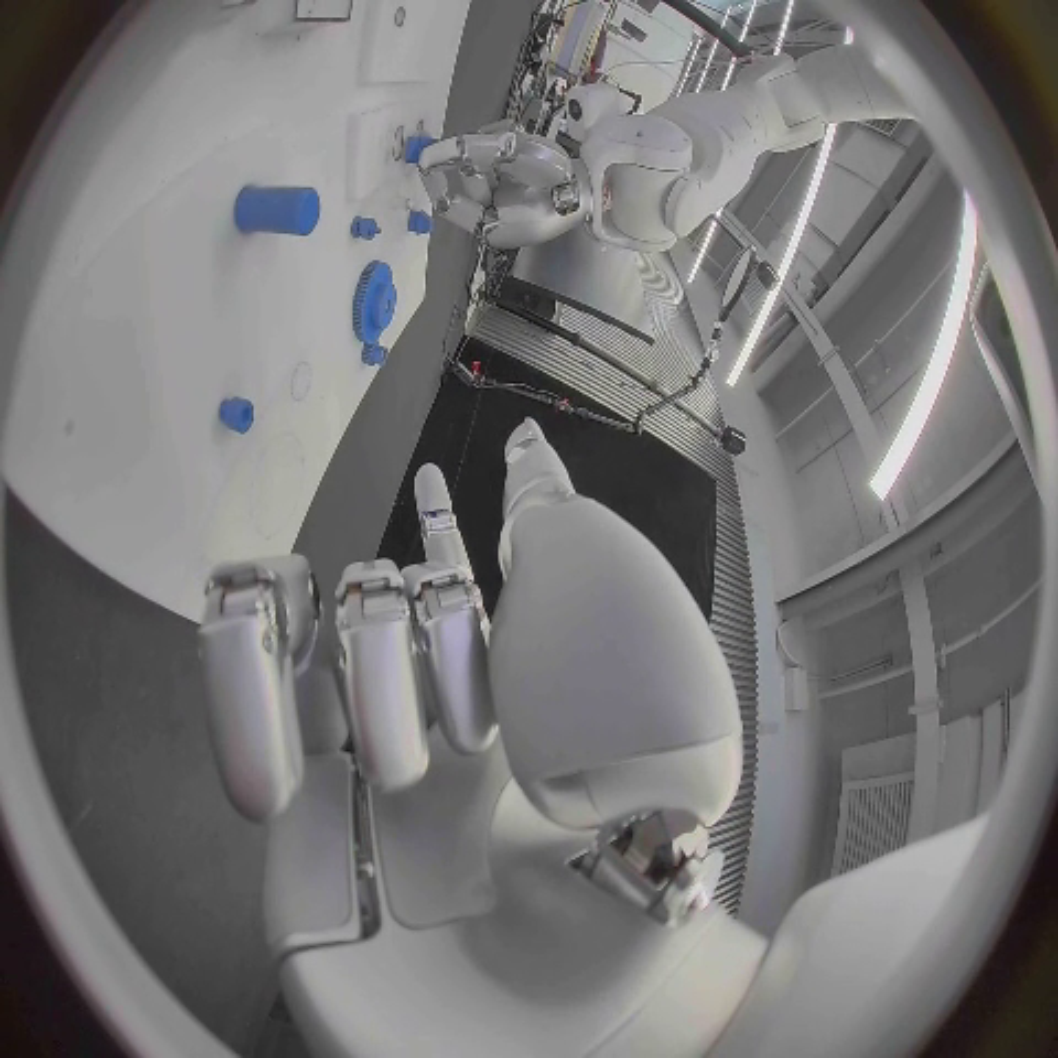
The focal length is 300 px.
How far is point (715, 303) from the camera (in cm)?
295.5
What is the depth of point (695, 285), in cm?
296.2
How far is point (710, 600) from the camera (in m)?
1.23
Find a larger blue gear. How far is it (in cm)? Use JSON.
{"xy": [375, 292], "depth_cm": 20.6}
